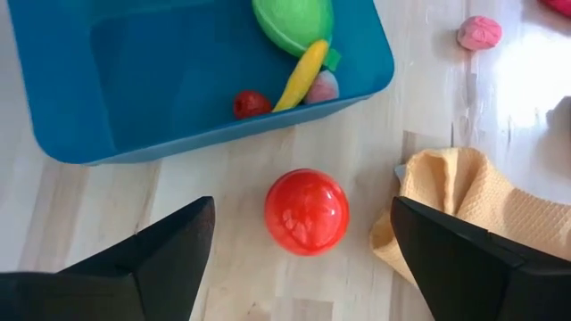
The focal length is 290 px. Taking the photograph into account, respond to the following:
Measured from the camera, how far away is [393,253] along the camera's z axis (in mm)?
193

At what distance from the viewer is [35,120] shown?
0.423 ft

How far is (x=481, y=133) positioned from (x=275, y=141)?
0.580 feet

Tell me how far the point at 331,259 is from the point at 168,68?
0.181 metres

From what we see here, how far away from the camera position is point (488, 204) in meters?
0.221

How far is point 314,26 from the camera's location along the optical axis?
0.188m

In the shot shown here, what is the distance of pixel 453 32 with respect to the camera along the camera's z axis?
0.255 metres

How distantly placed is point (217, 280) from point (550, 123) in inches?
12.31

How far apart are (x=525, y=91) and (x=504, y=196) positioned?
0.342 feet

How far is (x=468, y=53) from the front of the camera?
0.254m

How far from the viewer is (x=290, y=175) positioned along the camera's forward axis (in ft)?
0.604

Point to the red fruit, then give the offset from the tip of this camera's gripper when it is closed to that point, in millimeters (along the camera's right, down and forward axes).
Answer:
[306, 211], offset (3, 12, 63)

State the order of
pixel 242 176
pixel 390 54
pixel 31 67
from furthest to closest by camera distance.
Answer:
pixel 242 176 → pixel 390 54 → pixel 31 67

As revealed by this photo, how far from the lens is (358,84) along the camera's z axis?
7.68 inches

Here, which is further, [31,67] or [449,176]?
[449,176]

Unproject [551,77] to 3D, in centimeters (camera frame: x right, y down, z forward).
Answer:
(24.7, -7.6, 26.6)

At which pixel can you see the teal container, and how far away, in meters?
(134, 80), 0.203 meters

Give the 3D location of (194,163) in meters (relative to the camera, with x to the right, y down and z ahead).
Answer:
(-0.062, 0.002, 0.203)

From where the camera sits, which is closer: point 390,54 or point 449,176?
point 390,54
